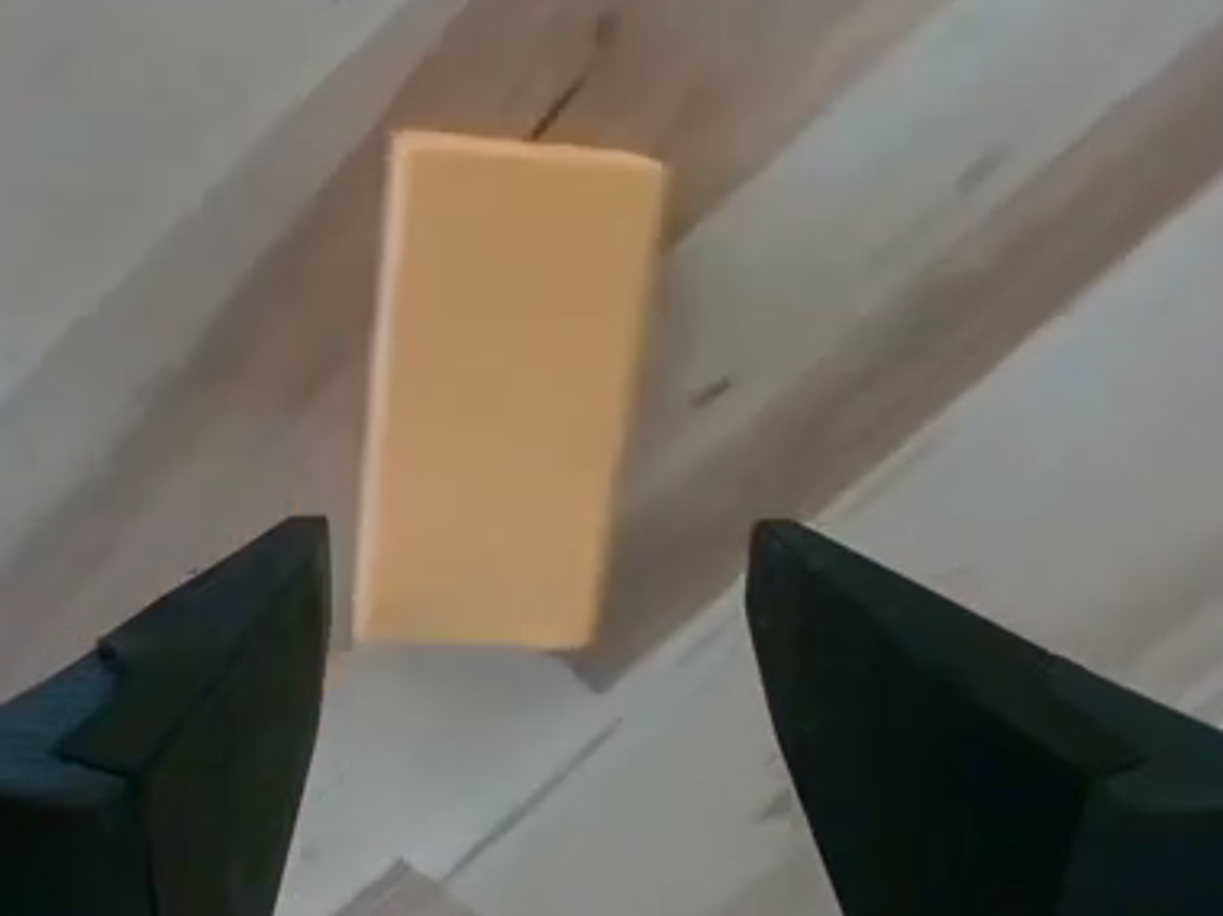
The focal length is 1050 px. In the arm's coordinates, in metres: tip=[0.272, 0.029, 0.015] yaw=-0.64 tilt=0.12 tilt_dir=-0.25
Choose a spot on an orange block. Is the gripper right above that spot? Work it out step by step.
Orange block: pixel (511, 388)
Going straight down, the gripper lands at: (535, 514)
Error right in the picture ≈ -0.003 m
Error up in the picture ≈ 0.016 m
Picture right, in the arm's axes = (cos(yaw), sin(yaw)) = (cos(-0.64), sin(-0.64)) = (0.802, -0.597)
Picture up, in the arm's axes = (-sin(yaw), cos(yaw)) = (0.597, 0.802)
Move = error right × picture right + error up × picture up = -0.003 × (0.802, -0.597) + 0.016 × (0.597, 0.802) = (0.007, 0.015) m
New position = tip + move = (0.272, 0.029) + (0.007, 0.015) = (0.279, 0.044) m
Length of the move = √(0.007² + 0.015²) = 0.017 m
Lined up (within 0.02 m)? 0.017 < 0.02, so yes
